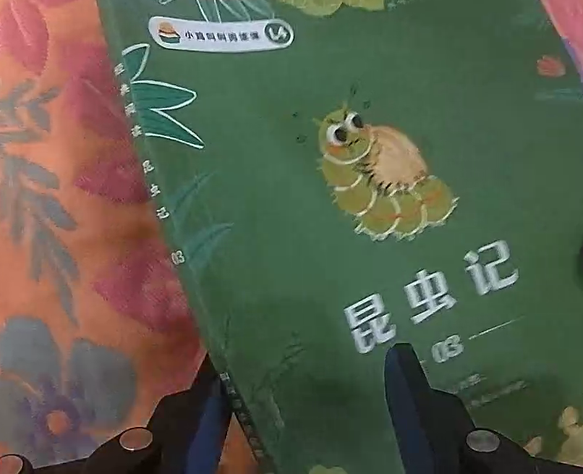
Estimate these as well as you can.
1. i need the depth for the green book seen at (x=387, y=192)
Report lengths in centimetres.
14.4 cm
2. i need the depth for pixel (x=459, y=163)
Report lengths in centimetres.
14.7 cm
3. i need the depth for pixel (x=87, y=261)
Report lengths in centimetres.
12.4 cm
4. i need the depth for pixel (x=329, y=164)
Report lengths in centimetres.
14.1 cm
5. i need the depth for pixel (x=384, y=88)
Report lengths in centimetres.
14.8 cm
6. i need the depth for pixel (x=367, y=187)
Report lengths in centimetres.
14.3 cm
